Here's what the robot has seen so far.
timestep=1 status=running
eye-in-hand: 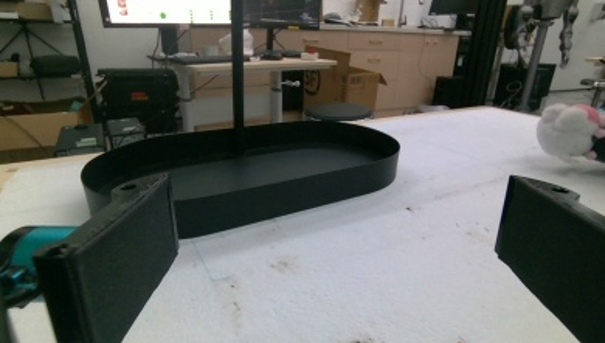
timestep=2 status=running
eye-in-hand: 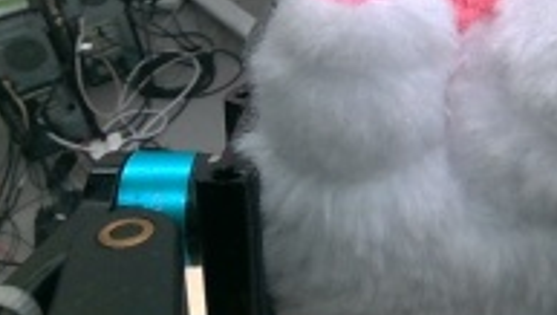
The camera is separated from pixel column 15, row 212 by 1409 mm.
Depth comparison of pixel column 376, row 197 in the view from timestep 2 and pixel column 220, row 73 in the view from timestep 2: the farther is pixel column 220, row 73 in the view from timestep 2.
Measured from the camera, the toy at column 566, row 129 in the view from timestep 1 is 344 mm away.
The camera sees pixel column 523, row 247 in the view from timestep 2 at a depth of 76 mm.
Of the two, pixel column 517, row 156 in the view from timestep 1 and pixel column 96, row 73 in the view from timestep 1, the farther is pixel column 96, row 73 in the view from timestep 1.
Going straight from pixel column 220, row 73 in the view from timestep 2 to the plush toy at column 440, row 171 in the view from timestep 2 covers 1598 mm.
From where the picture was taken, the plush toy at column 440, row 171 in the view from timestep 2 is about 75 mm away.
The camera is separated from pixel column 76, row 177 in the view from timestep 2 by 1429 mm.
